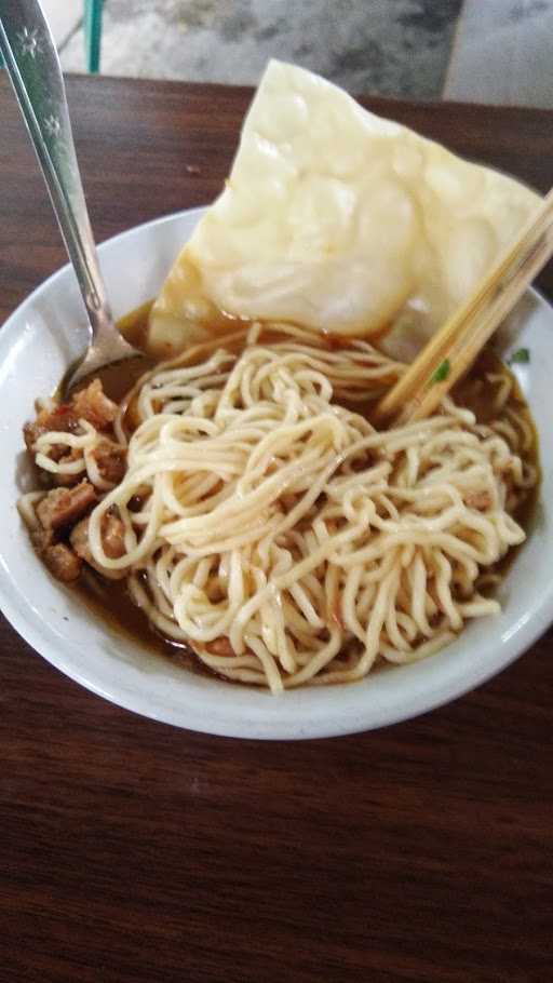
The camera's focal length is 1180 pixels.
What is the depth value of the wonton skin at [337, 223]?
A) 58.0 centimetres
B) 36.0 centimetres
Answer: B
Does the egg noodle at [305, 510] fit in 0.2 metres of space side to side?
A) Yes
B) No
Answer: A
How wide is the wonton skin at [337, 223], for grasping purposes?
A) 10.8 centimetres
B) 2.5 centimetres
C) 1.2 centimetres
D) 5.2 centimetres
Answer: A
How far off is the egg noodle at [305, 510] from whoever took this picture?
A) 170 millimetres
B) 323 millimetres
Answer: B
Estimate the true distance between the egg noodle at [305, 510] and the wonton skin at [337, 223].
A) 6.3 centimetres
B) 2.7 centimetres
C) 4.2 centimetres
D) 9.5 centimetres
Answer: D
